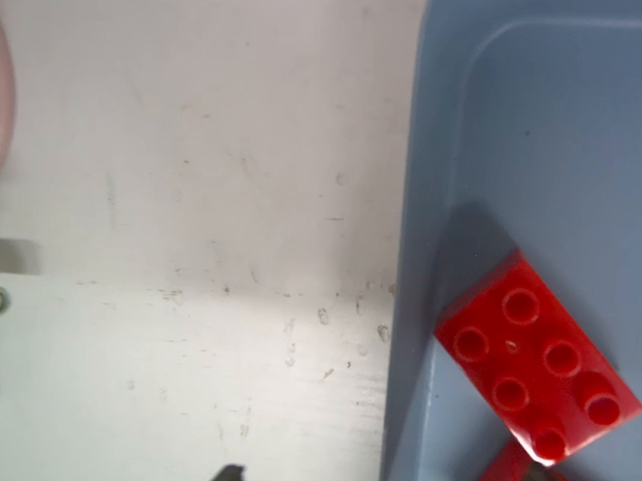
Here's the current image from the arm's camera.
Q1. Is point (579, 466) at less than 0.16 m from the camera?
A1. Yes

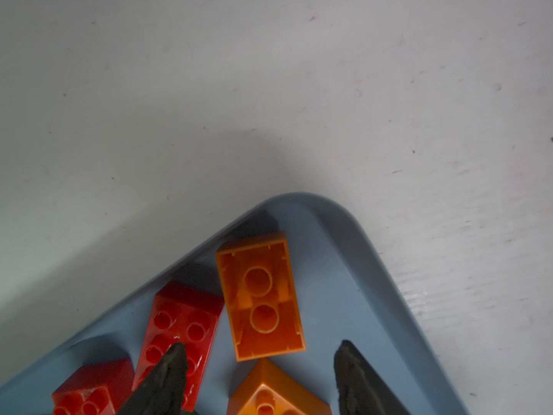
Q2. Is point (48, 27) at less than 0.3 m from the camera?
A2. Yes

